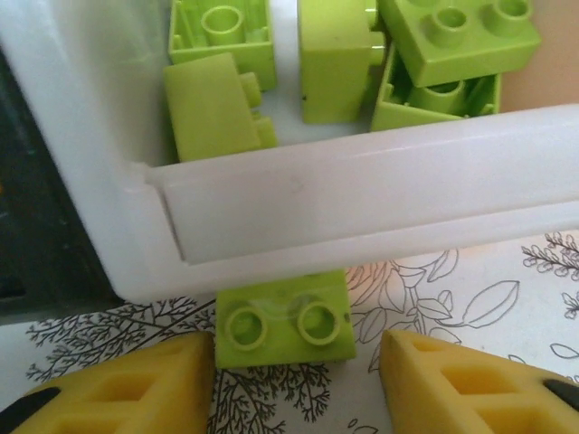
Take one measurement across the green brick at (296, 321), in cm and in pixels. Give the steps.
Actual size ≈ 3.1 cm
Edges: (216, 332), (349, 314)
Apparent size = sqrt((349 - 216)^2 + (332 - 314)^2) = 134 px
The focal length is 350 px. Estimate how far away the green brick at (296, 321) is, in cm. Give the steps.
Distance from the camera = focal length * actual size / apparent size = 350 * 3.1 / 134 = 8.1 cm
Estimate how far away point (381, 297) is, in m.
0.101
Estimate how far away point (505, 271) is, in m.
0.103
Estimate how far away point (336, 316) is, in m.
0.079
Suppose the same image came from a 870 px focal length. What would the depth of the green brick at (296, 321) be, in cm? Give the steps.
Distance from the camera = focal length * actual size / apparent size = 870 * 3.1 / 134 = 20.1 cm
